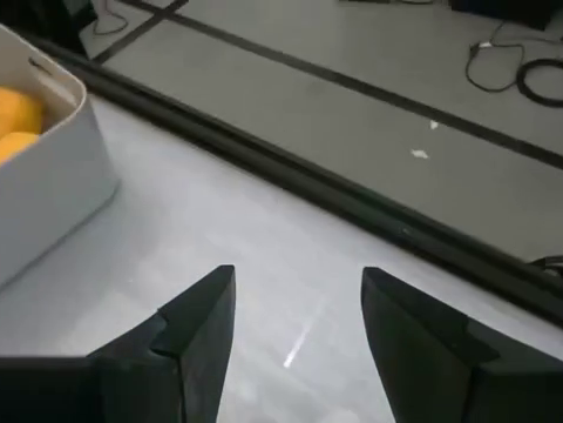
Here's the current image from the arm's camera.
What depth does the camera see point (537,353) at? Roughly 6 centimetres from the viewpoint.
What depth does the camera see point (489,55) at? Roughly 178 centimetres from the viewpoint.
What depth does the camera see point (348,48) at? Roughly 179 centimetres from the viewpoint.
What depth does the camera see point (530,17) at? Roughly 190 centimetres from the viewpoint.
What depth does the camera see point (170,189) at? Roughly 28 centimetres from the viewpoint.
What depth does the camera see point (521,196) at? Roughly 133 centimetres from the viewpoint.
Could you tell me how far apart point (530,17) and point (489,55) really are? It comes to 37 centimetres.
